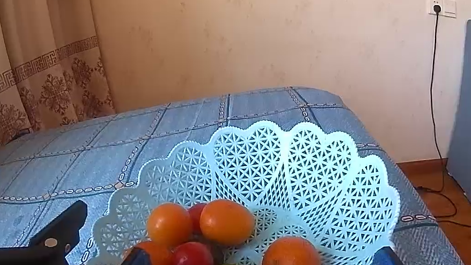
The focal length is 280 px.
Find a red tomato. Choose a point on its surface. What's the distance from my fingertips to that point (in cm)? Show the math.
Where the fingertips would meet: at (261, 250), depth ≈ 12.9 cm
Red tomato: at (193, 263), depth ≈ 16.1 cm
Ahead = object depth - fingertip depth = 16.1 - 12.9 = 3.2 cm
Right of the fingertips ≈ -4.1 cm
Down from the fingertips ≈ 1.8 cm
Straight-line distance = √(ahead² + right² + down²) = √(3.2² + (-4.1)² + 1.8²) = 5.5 cm
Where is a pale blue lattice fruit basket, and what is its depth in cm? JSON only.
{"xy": [263, 147], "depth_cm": 26.9}
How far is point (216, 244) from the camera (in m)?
0.205
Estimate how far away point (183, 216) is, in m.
0.206
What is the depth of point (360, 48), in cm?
107.7
